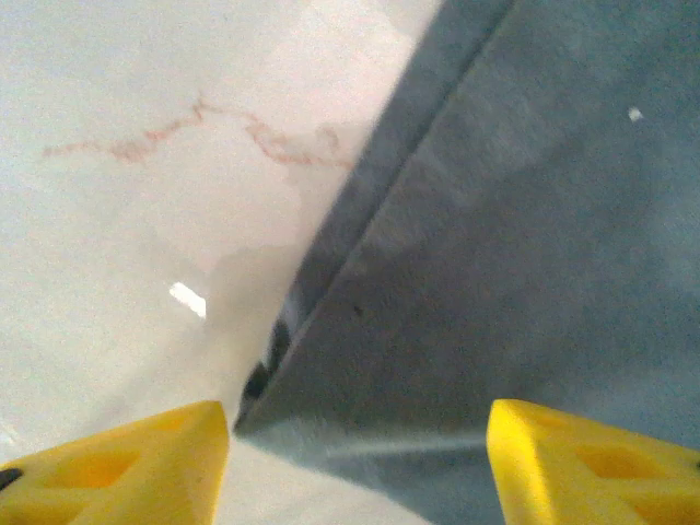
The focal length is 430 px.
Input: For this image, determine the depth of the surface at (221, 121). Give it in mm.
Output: 103
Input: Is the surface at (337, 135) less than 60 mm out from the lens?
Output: no
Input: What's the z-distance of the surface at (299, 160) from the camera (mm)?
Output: 105
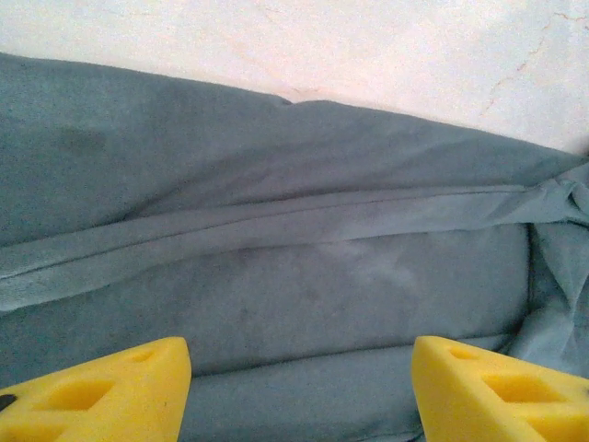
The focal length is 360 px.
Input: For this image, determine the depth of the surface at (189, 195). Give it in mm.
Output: 178
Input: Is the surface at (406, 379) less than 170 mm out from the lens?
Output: no
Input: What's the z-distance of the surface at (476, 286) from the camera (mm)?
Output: 263
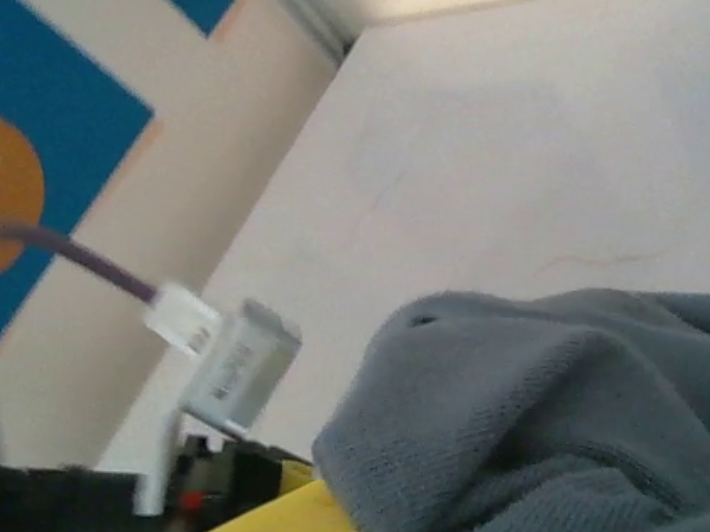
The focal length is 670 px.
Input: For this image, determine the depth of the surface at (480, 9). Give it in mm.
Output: 700
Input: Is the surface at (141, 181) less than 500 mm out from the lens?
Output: no
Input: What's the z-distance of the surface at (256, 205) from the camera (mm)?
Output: 769
